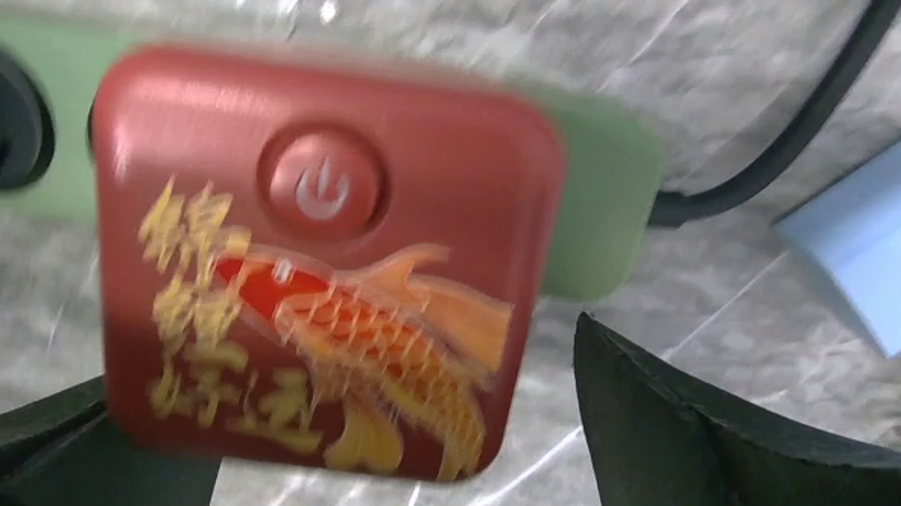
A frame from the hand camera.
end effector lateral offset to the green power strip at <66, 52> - Left 7.3 centimetres
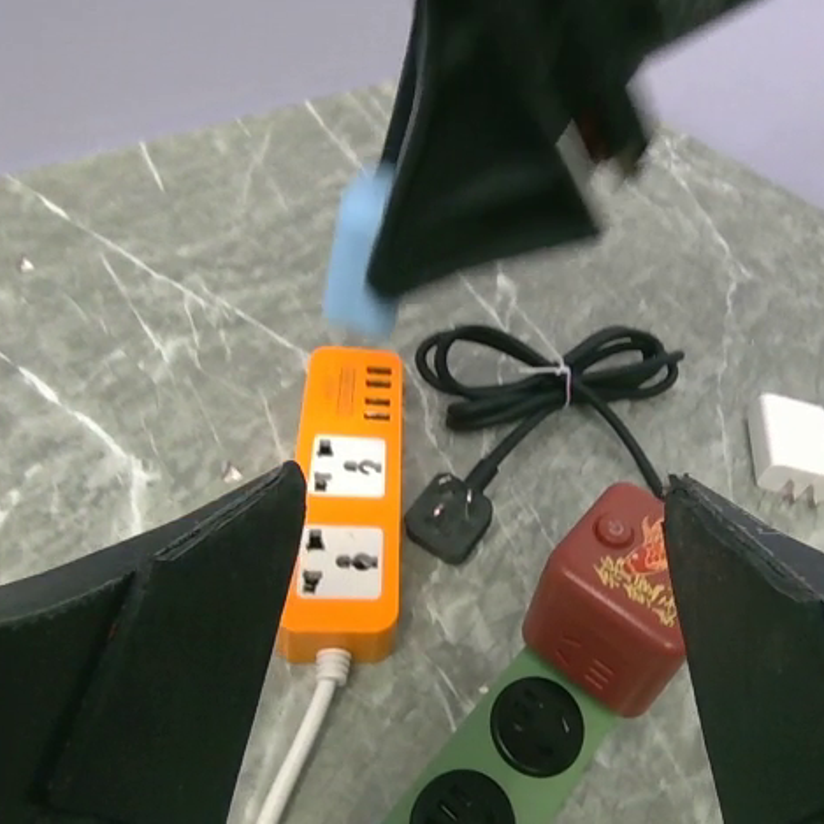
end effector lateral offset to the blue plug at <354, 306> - Left 4.9 centimetres
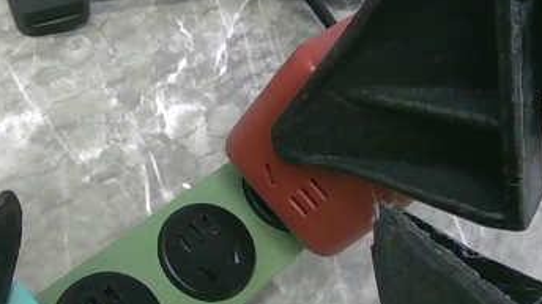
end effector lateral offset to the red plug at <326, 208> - Right 4.0 centimetres
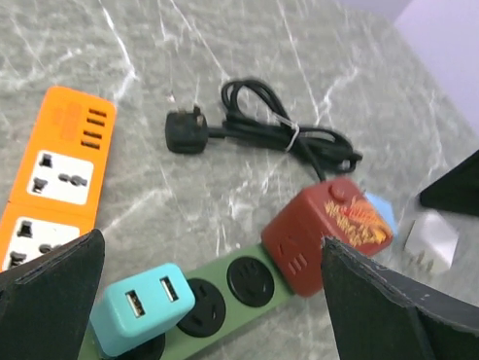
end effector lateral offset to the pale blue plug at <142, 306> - Left 3.1 centimetres
